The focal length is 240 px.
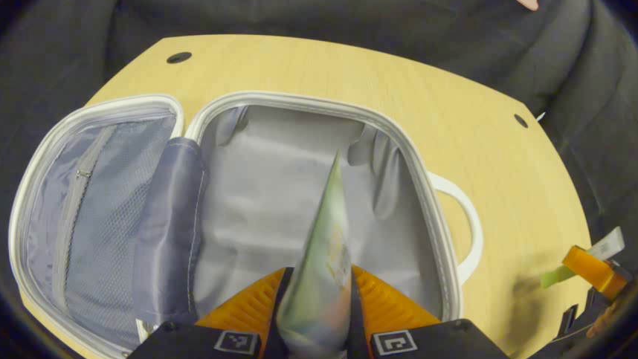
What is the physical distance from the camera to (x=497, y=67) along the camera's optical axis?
0.58 meters

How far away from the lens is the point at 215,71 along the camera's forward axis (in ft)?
1.27

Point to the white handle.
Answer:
(466,227)

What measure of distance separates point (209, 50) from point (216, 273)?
53.0 centimetres

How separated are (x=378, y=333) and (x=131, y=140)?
14.11 inches

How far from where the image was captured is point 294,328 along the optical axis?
0.07 metres

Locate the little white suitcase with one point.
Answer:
(319, 110)

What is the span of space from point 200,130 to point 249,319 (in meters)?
0.20

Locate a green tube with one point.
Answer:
(323, 271)

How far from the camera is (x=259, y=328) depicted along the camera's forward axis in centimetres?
7.5

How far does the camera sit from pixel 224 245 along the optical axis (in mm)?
203

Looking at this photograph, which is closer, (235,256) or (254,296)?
(254,296)

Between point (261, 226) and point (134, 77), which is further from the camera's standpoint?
point (134, 77)

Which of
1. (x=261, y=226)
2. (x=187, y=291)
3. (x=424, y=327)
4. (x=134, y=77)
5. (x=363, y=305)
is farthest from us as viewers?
(x=134, y=77)

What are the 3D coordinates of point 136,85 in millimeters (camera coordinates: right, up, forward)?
(-366, 211, 335)

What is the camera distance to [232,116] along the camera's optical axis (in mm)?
243

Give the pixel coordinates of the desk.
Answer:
[438, 100]

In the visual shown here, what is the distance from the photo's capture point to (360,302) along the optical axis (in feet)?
0.32

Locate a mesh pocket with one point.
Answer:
[85, 212]

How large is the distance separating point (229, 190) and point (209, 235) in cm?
5.8

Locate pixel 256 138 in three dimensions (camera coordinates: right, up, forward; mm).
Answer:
(-72, 54, 265)

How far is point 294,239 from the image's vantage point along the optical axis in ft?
0.73
